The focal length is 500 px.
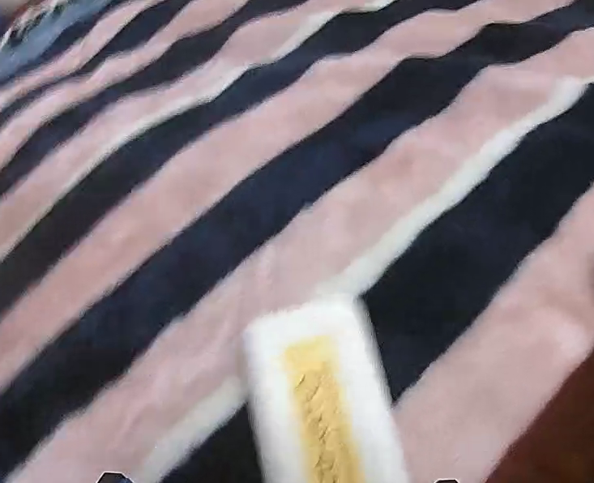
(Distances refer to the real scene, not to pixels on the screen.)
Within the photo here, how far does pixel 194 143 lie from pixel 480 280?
5.28 inches

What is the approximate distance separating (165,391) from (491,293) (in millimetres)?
104

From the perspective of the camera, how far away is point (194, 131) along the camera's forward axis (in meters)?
0.222

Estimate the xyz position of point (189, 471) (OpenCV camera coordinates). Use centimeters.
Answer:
(-3.0, 6.4, 12.7)

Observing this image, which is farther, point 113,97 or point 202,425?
point 113,97

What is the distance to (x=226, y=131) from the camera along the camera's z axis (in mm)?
217

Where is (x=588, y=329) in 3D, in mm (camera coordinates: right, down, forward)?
(86, 21, 128)

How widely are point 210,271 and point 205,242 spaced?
14 millimetres

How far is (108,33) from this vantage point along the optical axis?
323 mm

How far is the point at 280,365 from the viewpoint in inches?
4.96

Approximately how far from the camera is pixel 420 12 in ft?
0.852

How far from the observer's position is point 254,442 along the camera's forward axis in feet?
0.423

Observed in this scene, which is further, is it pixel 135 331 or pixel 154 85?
pixel 154 85

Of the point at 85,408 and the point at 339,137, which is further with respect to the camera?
the point at 339,137

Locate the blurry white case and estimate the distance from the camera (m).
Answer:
[329,454], 0.110 m

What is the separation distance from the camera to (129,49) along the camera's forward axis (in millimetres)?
301

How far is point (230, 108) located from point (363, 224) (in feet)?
0.320

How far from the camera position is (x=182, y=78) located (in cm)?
26.0
